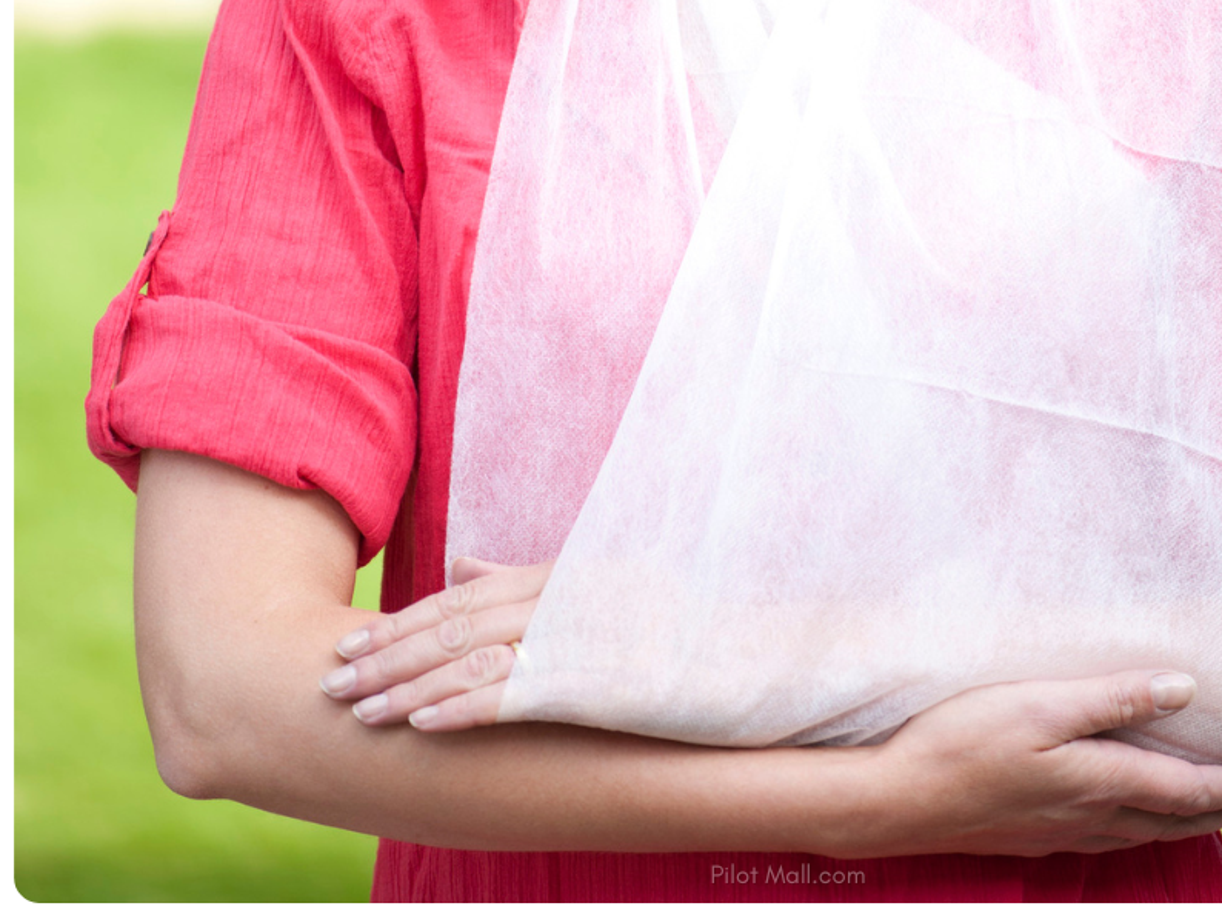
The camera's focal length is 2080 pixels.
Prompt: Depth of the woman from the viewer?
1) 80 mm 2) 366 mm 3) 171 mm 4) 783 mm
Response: 4

